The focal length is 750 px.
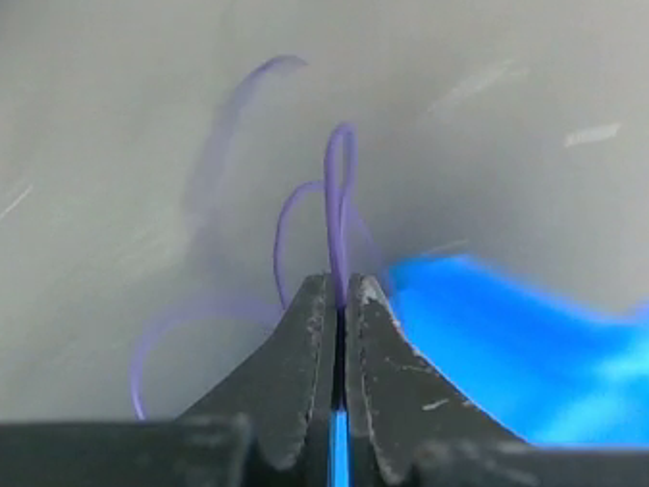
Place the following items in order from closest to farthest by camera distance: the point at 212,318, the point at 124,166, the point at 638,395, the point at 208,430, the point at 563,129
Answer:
1. the point at 208,430
2. the point at 638,395
3. the point at 124,166
4. the point at 212,318
5. the point at 563,129

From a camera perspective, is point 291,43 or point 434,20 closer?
point 291,43

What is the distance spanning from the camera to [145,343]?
265 millimetres

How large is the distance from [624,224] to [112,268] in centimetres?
24.7

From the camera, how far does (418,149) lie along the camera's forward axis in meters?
0.297

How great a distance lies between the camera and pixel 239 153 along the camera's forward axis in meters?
0.263

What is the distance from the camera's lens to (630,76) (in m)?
0.343

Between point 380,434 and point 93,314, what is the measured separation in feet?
0.645

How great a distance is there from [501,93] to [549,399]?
14.3cm

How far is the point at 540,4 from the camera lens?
1.007 ft

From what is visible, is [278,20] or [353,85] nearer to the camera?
[278,20]

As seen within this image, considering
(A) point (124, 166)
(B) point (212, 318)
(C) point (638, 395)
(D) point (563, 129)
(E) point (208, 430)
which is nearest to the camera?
(E) point (208, 430)

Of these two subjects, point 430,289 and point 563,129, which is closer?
point 430,289

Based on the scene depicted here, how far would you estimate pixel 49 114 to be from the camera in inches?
9.08

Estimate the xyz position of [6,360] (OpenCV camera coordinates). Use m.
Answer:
(-0.102, 0.037, 0.245)

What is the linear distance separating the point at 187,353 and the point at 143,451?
24.5cm

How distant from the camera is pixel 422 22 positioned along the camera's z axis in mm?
283

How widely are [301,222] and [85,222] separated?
78 mm

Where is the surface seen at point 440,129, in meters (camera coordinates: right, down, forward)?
(0.047, -0.046, 0.300)

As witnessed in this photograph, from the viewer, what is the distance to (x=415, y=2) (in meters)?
0.280

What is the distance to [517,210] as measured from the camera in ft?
1.086

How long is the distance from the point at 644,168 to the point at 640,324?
165mm

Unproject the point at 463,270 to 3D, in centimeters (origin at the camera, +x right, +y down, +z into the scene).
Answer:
(5.3, 1.0, 28.5)
